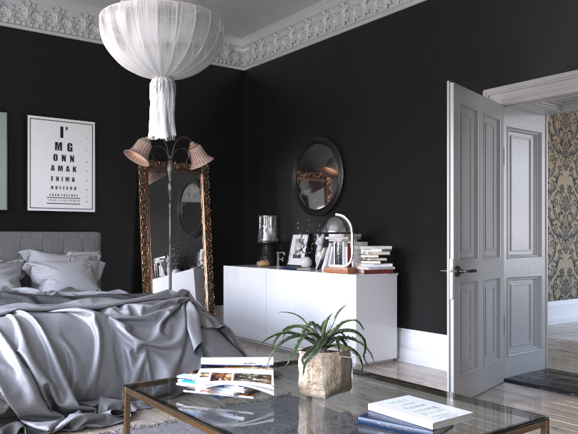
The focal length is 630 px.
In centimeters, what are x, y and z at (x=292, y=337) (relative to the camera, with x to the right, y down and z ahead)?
(1, 50, 260)

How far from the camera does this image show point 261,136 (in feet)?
27.6

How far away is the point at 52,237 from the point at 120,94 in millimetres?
1936

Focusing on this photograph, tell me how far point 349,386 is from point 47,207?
17.5 ft

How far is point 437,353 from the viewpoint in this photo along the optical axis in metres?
5.96

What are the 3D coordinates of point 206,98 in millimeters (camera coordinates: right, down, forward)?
(-1094, -1562, 8388)

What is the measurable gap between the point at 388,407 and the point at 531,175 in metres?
4.13

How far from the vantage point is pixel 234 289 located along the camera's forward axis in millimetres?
7640

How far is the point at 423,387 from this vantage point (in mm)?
2823

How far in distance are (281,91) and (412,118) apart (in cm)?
227

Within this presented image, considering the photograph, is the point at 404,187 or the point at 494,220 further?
the point at 404,187

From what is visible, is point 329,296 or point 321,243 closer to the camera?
point 329,296

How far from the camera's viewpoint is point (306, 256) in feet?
23.3

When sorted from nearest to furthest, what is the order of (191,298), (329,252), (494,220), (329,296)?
(494,220), (191,298), (329,296), (329,252)

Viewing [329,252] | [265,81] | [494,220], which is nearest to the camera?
[494,220]

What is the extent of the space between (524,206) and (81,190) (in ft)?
15.7

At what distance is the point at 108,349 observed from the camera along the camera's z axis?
462cm

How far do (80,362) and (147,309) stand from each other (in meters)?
0.77

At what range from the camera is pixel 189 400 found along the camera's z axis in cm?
260

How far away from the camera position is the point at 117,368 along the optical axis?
461 cm

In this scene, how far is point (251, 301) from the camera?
7.35m

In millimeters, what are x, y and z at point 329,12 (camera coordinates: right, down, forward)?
(452, -2313, 7256)
